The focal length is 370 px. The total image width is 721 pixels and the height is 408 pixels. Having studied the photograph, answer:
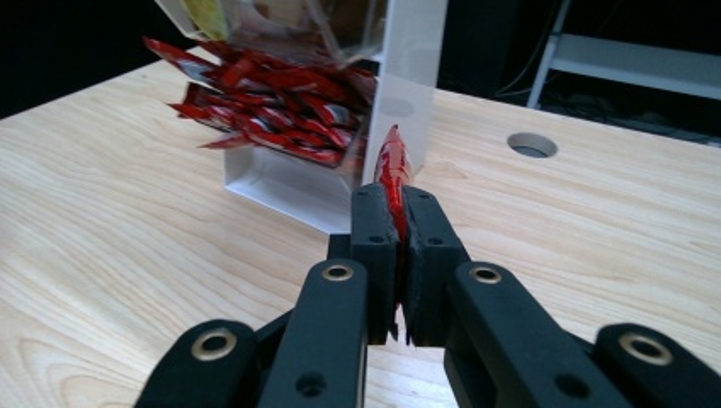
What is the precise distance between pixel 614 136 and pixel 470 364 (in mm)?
422

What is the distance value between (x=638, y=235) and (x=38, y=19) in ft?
3.991

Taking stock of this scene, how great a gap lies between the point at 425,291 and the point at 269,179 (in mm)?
273

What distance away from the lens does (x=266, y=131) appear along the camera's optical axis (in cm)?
22.3

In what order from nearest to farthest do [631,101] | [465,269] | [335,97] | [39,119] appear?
[465,269] < [335,97] < [39,119] < [631,101]

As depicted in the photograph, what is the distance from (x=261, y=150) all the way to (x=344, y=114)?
5.26 inches

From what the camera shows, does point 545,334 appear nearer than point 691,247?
Yes

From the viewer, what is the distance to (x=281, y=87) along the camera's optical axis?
0.218 meters

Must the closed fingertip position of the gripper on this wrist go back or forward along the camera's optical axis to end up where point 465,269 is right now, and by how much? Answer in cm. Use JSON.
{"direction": "back", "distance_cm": 3.8}

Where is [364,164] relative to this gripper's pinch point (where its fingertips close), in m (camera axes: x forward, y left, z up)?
(0.139, 0.005, 0.033)

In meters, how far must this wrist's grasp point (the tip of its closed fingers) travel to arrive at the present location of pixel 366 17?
0.143

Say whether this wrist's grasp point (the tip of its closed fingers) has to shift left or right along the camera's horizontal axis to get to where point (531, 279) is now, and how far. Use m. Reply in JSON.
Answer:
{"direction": "right", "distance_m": 0.108}

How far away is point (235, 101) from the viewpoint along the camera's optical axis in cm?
23.9

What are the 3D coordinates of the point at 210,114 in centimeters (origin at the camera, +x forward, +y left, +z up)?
(23.6, 9.6, 5.7)

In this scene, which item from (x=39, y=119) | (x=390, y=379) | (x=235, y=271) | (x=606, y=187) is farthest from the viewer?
(x=39, y=119)

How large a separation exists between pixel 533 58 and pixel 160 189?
1849 millimetres

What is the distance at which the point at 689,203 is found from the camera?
311 mm

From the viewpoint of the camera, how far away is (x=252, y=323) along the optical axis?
225 mm

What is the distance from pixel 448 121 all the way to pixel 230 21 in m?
0.272

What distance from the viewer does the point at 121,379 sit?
200 mm

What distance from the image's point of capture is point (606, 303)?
0.236 m

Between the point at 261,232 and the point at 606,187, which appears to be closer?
the point at 261,232

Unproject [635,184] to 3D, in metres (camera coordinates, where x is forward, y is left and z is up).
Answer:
(0.330, -0.248, 0.017)

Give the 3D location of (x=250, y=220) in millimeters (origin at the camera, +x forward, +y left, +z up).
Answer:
(296, 87, -13)

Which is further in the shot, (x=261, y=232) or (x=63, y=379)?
(x=261, y=232)

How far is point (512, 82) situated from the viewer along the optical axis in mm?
1781

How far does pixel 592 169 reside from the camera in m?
0.348
